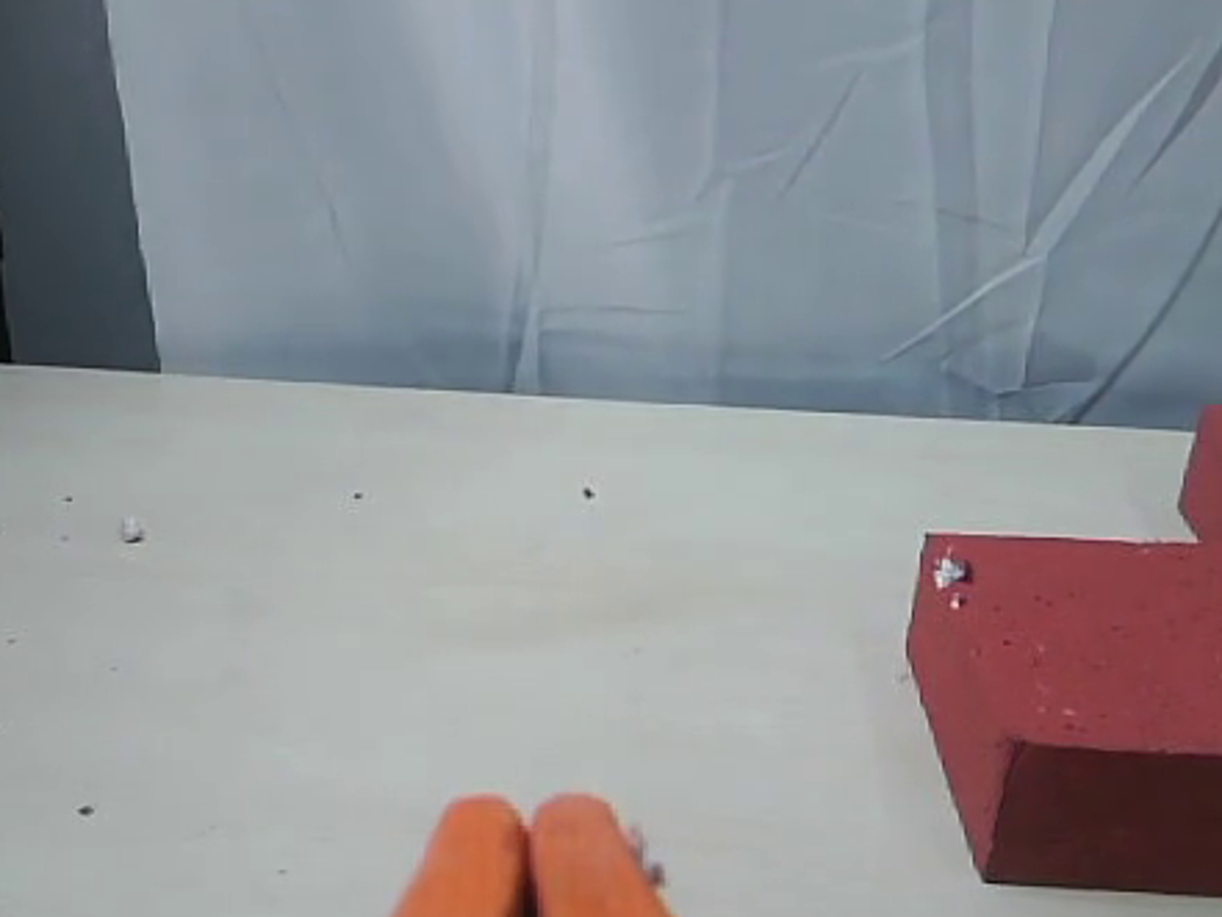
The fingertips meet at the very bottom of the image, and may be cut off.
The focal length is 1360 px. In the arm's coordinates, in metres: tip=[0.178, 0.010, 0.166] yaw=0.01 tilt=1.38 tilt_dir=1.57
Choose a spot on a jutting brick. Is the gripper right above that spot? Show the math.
Jutting brick: pixel (1181, 705)
Spot straight below the gripper: below the image
Gap right in the image ≈ 0.192 m
Gap up in the image ≈ 0.221 m
Image right, in the arm's axes = (cos(yaw), sin(yaw)) = (cos(0.01), sin(0.01)) = (1.000, 0.010)
Image up, in the arm's axes = (-sin(yaw), cos(yaw)) = (-0.010, 1.000)
Move = gap right * image right + gap up * image up = 0.192 * (1.000, 0.010) + 0.221 * (-0.010, 1.000) = (0.190, 0.223) m
Target = tip + move = (0.178, 0.010) + (0.190, 0.223) = (0.368, 0.233) m
Length of the move = sqrt(0.190^2 + 0.223^2) = 0.293 m
Lined up (within 0.02 m)? 0.293 >= 0.02, so no
